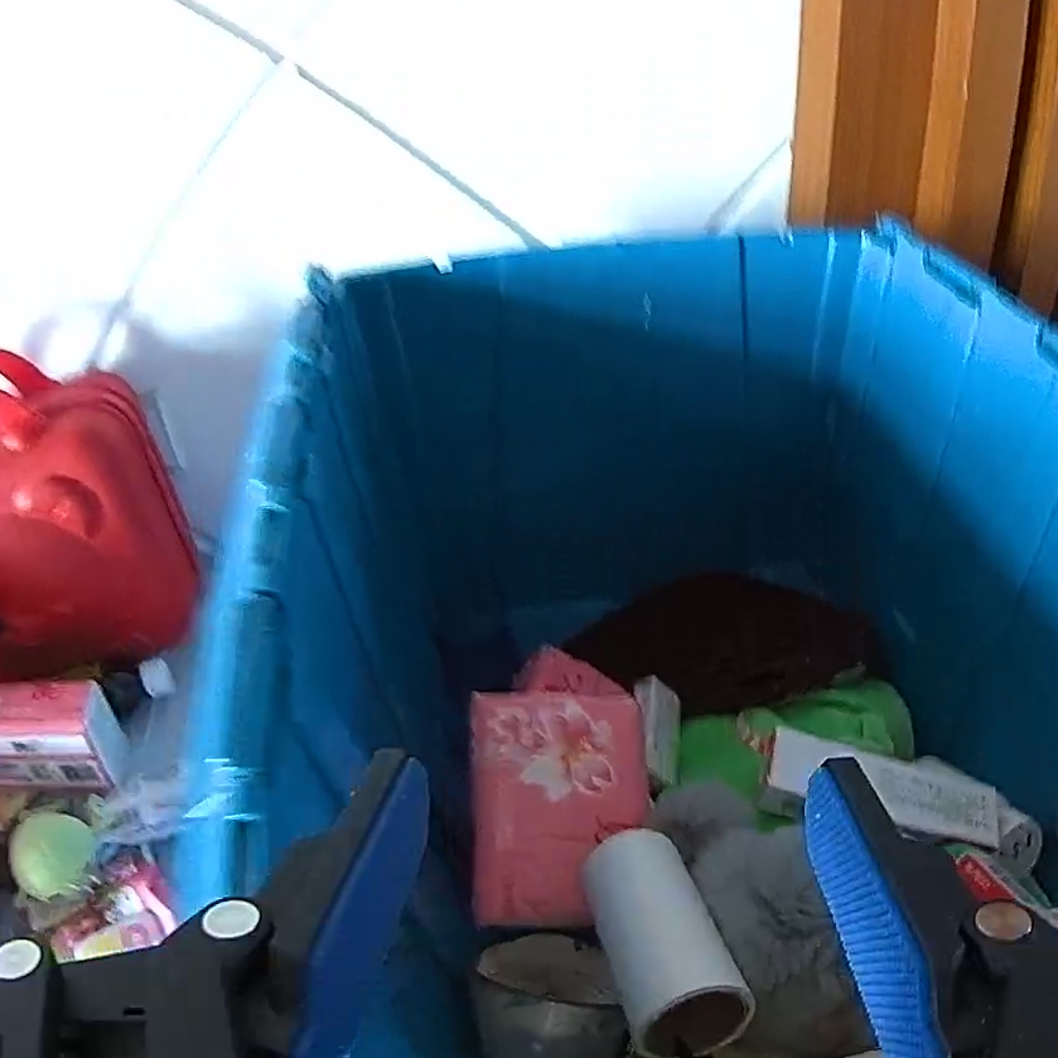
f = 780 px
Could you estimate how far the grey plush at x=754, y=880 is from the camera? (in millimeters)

289 millimeters

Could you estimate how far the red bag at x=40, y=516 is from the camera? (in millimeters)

437 millimeters

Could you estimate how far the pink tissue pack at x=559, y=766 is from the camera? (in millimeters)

362 millimeters

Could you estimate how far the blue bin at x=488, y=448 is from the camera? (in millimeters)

524 millimeters

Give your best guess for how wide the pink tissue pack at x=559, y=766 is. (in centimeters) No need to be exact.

8 centimeters

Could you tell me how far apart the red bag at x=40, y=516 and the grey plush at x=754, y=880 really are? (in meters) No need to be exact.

0.51 meters

